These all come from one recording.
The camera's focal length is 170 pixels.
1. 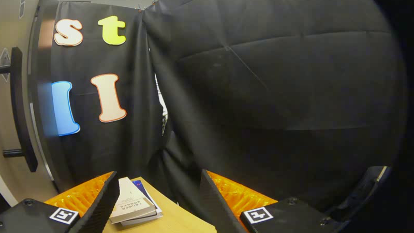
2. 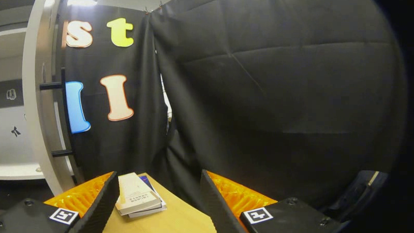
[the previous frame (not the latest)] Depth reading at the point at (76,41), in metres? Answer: 0.622 meters
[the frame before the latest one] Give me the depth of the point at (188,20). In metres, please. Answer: 0.710 meters
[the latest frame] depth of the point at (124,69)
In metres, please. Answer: 0.908 meters
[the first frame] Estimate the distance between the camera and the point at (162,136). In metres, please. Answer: 1.024 meters
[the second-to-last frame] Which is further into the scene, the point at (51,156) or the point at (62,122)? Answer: the point at (62,122)
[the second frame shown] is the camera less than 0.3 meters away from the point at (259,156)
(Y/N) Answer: N
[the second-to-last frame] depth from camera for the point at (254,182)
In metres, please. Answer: 0.645 meters
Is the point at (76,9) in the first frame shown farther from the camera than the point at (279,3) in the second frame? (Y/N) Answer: Y
